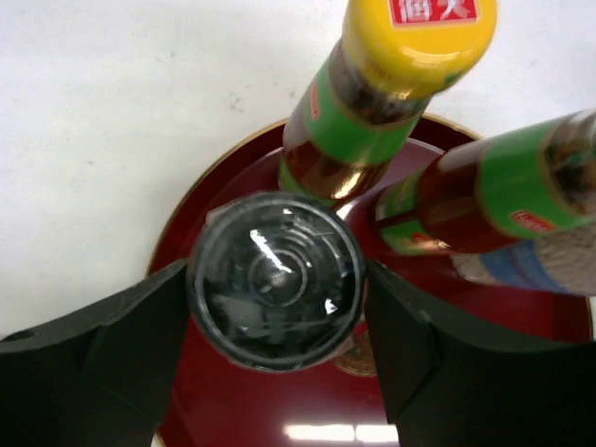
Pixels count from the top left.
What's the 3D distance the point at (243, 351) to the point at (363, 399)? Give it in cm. Somewhere around 16.7 cm.
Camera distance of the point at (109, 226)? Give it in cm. Roughly 25.7 cm.
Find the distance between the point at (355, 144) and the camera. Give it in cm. Close to 12.6 cm.
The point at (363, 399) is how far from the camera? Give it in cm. It's 25.9 cm away.
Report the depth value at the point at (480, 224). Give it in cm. It's about 15.0 cm away.
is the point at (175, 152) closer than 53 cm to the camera Yes.
